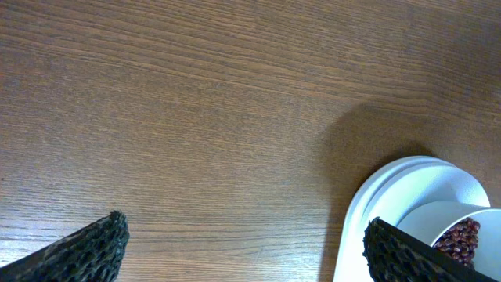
In this image, the scale @ x=368, y=211 sits on the gripper's right.
The axial distance from the jaws to the scale @ x=368, y=211 is 11cm.
